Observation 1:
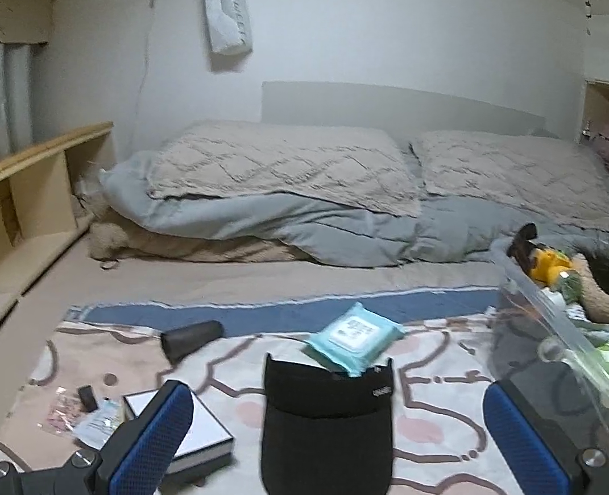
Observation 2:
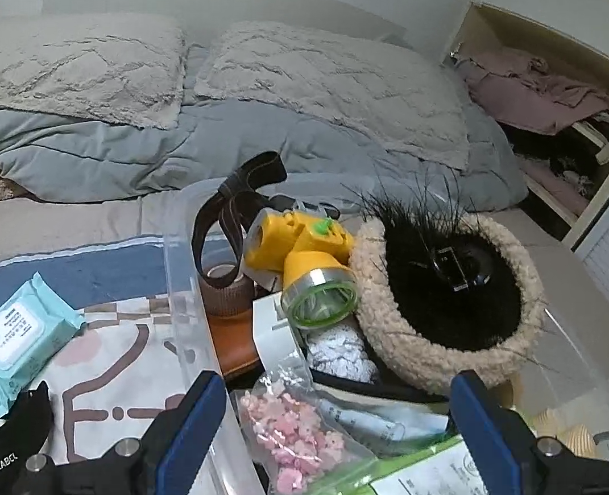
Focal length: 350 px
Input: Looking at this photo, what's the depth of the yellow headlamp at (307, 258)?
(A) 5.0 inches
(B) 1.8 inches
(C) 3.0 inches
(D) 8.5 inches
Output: D
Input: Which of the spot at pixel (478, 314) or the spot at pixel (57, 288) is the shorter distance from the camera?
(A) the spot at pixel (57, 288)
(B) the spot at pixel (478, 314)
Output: B
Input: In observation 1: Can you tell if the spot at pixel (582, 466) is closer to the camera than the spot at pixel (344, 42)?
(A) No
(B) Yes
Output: B
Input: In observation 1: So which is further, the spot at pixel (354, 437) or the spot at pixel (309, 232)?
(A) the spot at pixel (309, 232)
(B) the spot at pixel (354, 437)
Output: A
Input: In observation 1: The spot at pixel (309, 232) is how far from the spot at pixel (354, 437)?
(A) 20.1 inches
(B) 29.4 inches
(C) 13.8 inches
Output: A
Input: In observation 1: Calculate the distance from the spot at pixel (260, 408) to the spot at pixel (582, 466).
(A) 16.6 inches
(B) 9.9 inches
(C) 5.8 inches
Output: A
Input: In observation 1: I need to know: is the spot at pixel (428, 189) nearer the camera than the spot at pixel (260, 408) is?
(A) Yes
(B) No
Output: B
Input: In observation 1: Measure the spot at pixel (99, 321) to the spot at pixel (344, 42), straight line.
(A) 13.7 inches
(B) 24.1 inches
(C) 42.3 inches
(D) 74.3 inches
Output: C
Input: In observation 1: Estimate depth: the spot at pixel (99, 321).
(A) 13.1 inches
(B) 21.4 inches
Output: B
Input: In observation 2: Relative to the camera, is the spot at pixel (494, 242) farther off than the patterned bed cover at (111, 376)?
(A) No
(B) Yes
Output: A
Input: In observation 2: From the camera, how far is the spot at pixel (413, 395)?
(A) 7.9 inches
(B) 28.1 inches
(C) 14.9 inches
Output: A
